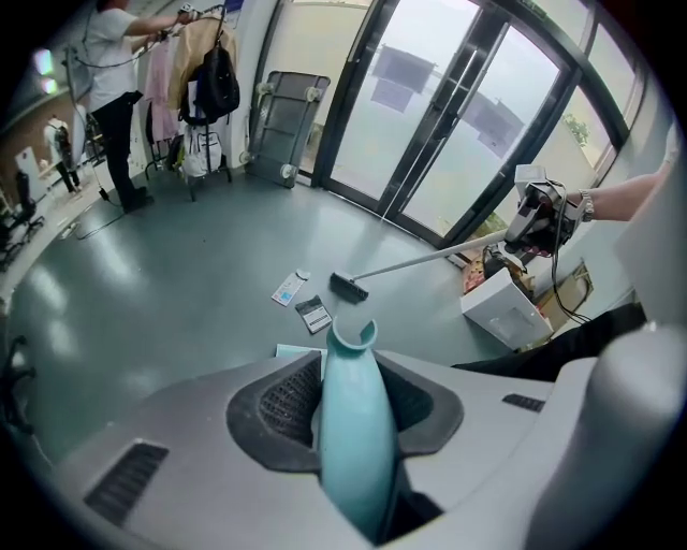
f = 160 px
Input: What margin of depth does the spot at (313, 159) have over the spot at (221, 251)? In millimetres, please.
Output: approximately 663 millimetres
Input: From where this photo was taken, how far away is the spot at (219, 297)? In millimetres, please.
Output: approximately 719 millimetres
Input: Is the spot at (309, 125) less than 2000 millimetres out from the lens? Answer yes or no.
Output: yes
